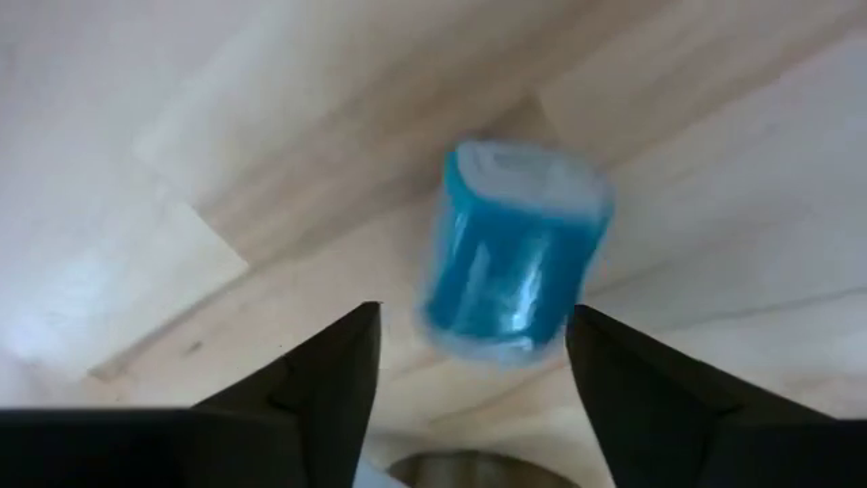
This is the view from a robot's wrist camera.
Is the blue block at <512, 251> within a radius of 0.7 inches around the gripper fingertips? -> no
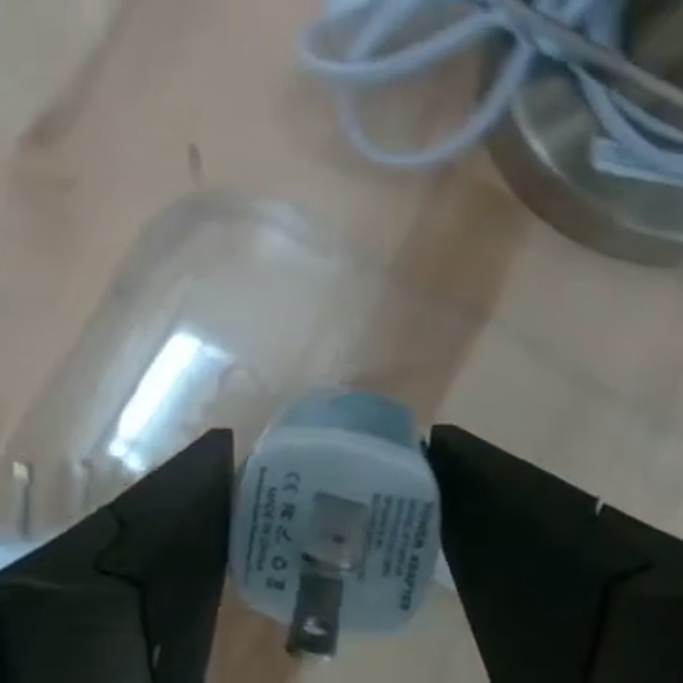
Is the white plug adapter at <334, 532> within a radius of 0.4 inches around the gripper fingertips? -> no
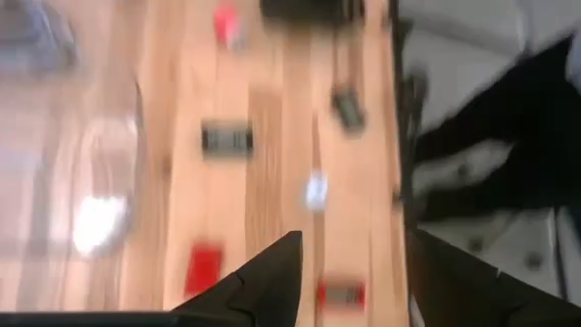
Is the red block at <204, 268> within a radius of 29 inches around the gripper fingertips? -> yes
